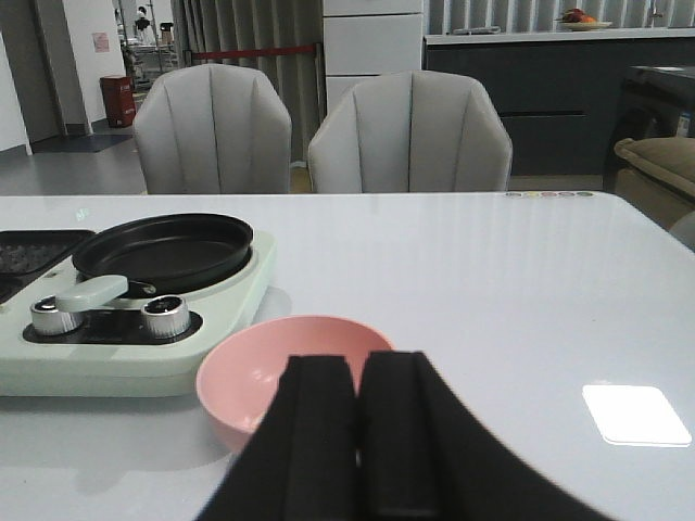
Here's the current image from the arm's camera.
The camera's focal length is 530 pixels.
is the camera less than 300cm away from the point at (338,118)
Write 1 for yes and 0 for no.
1
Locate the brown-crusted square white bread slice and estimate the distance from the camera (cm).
can't see any brown-crusted square white bread slice
Range to the table at (510,315) (cm)? No need to be exact. Leave out the unit.
52
Of the point at (343,370) and the point at (283,293), which one is farther from the camera?
point at (283,293)
